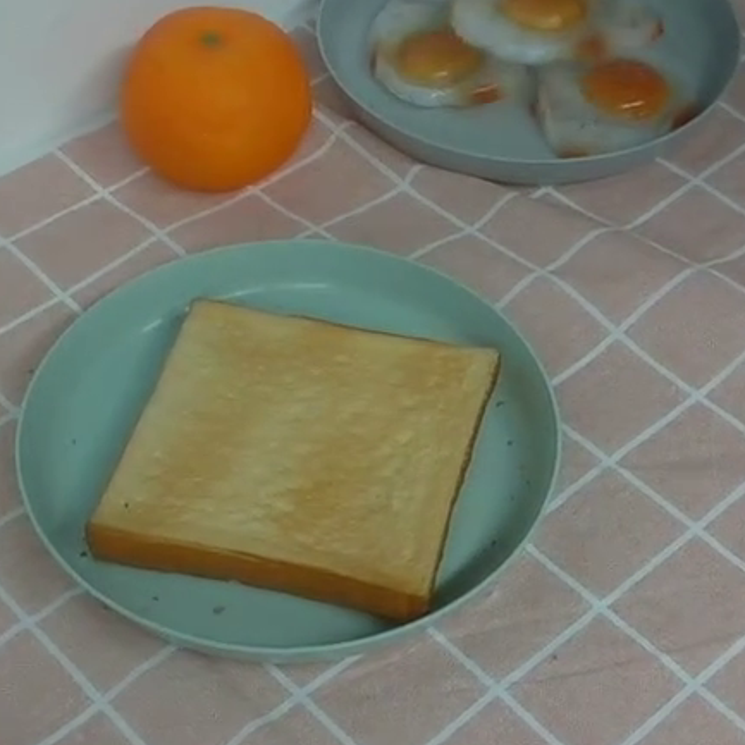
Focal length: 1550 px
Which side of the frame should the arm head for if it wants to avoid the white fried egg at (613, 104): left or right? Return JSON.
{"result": "left"}

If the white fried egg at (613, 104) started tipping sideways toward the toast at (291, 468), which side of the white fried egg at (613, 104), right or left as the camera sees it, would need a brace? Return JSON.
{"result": "left"}

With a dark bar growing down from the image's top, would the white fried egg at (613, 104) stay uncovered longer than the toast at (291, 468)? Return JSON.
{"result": "no"}

